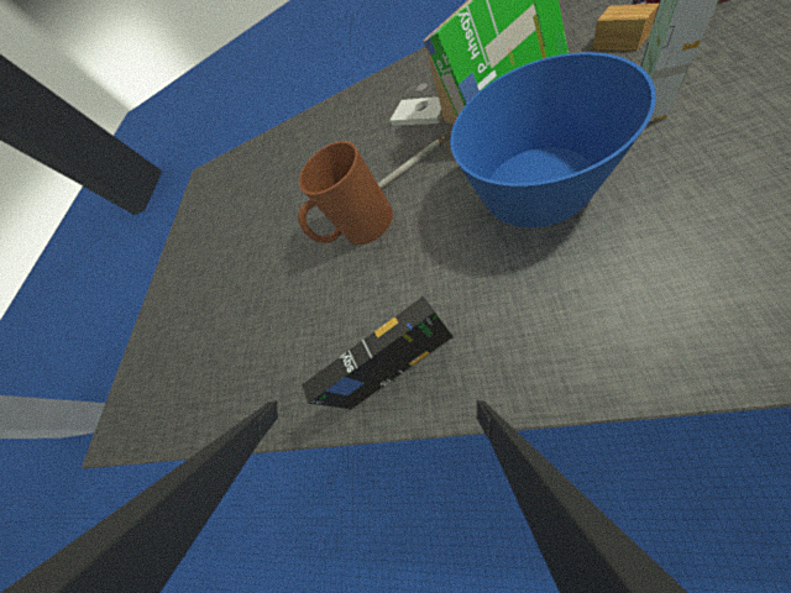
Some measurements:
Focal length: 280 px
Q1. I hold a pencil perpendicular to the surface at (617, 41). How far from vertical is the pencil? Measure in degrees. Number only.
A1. 90

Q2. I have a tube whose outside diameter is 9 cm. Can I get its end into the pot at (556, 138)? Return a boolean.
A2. true

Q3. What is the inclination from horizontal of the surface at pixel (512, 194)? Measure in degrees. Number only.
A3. 77

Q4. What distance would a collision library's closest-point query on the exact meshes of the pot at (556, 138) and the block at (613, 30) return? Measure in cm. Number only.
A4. 16

